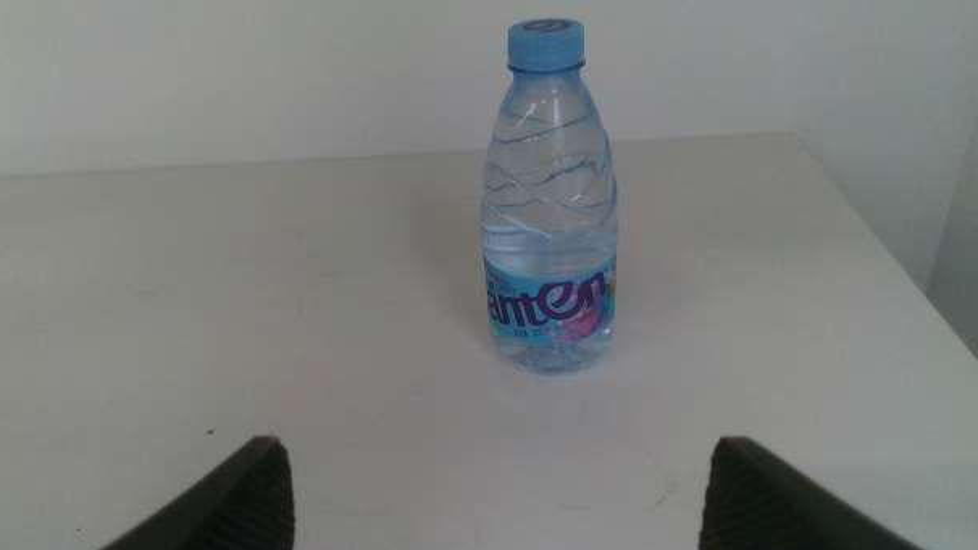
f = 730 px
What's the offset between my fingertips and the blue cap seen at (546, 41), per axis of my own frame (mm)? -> Right 26 mm, up 63 mm and forward 198 mm
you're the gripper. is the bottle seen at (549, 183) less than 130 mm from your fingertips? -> No
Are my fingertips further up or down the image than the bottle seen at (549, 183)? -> Down
